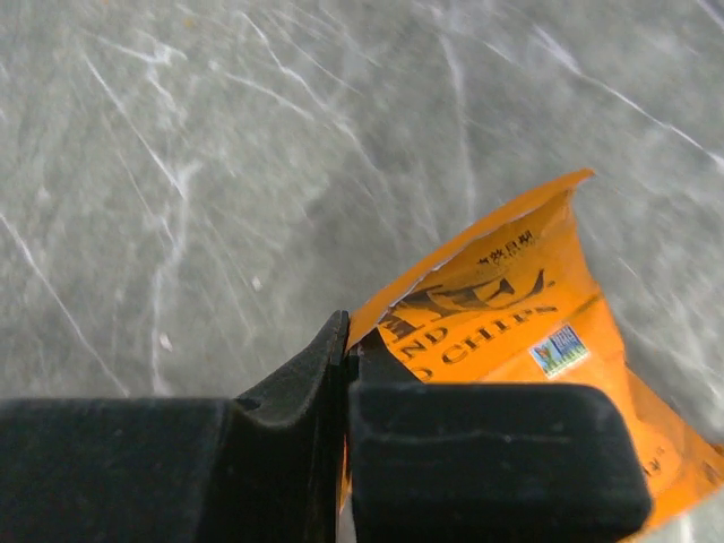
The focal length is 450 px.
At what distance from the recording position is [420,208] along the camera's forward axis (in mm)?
248

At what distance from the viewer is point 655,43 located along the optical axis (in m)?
0.217

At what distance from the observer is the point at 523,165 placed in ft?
0.775

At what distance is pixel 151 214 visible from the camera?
27.2cm

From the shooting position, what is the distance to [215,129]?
0.256 meters

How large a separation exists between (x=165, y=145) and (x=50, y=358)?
0.172m

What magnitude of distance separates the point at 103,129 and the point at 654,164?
0.311 meters

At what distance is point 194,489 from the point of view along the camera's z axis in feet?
0.096

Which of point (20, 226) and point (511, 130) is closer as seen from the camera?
point (511, 130)

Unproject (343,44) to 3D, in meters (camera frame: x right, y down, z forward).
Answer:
(-0.015, -0.120, 0.237)

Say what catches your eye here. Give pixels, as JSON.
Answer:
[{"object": "orange packet", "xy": [532, 341]}]

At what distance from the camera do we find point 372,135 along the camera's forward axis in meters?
0.244

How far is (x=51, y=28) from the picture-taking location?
25.8 centimetres

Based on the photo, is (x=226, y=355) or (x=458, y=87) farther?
(x=226, y=355)

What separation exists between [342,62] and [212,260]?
138 millimetres

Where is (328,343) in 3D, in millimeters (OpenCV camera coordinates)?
(-10, 19, 111)

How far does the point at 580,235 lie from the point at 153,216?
24.9 cm
